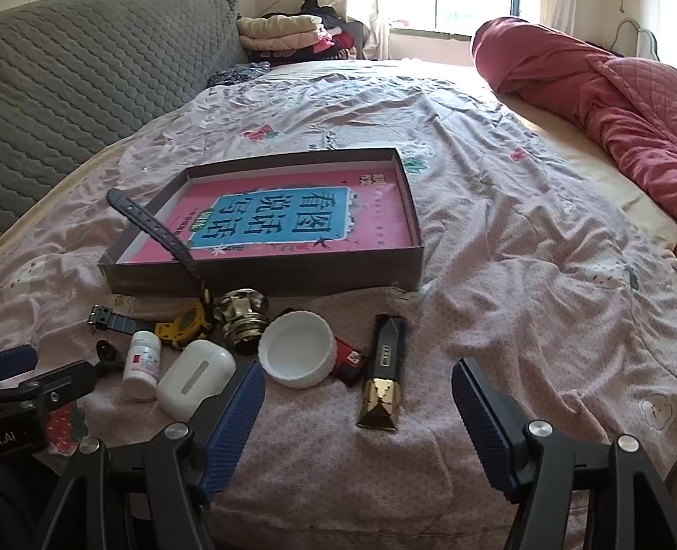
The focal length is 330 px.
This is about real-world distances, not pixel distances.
Operator: Distance of the spot at pixel (x=533, y=403) relative to the spot at pixel (x=210, y=404)? No need to be exact.
Robot: About 7 inches
Operator: I need the actual distance from the spot at pixel (x=423, y=299) to the spot at pixel (x=432, y=454), not the on-screen one. No need to be exact.
Robot: About 5 inches
Operator: As seen in the photo, which lies farther from the camera: the spot at pixel (x=281, y=276) or the spot at pixel (x=210, y=404)?
Robot: The spot at pixel (x=281, y=276)
